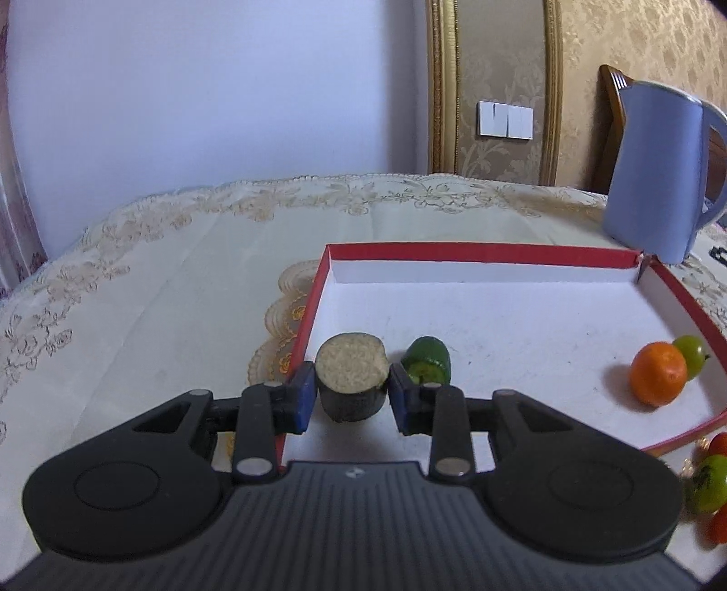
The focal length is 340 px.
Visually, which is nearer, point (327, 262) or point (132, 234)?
point (327, 262)

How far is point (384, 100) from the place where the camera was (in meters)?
0.762

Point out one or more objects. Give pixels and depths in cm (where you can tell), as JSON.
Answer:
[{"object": "dark-skinned eggplant chunk", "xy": [352, 375], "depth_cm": 14.1}, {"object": "green tomato", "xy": [692, 356]}, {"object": "red tray", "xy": [477, 251], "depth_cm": 26.0}]

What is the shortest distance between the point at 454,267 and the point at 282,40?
736 mm

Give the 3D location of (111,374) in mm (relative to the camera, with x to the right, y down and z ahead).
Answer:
(-176, 63, 192)

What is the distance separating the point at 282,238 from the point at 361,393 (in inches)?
10.18

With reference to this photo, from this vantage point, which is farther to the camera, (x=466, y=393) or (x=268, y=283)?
(x=268, y=283)

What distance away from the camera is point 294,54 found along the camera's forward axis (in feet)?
2.195

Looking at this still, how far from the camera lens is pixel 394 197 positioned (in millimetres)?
460

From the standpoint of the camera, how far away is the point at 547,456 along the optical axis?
57mm

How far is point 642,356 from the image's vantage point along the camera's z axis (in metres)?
0.153

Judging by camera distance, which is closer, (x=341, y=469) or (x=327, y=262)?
(x=341, y=469)

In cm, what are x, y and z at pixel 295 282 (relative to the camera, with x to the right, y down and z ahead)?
(-5.1, -0.5, 28.8)

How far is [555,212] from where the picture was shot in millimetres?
428

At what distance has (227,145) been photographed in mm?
755

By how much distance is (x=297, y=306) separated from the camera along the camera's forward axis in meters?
0.258

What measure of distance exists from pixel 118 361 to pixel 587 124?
4.048ft

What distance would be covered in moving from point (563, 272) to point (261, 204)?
385 millimetres
